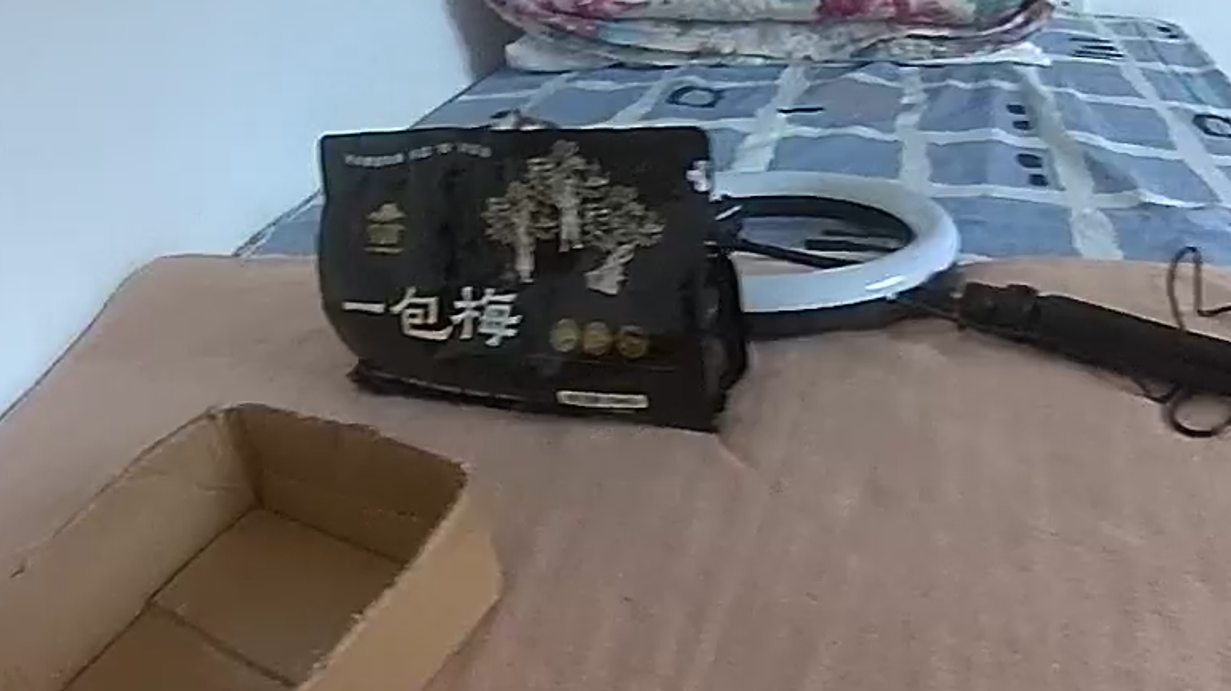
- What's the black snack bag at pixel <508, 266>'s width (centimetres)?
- 14.6 cm
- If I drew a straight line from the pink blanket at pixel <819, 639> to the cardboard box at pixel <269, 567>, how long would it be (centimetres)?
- 25.1 cm
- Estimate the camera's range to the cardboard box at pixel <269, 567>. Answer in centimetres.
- 42.8 cm
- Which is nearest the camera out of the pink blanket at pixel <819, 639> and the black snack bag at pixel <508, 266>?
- the pink blanket
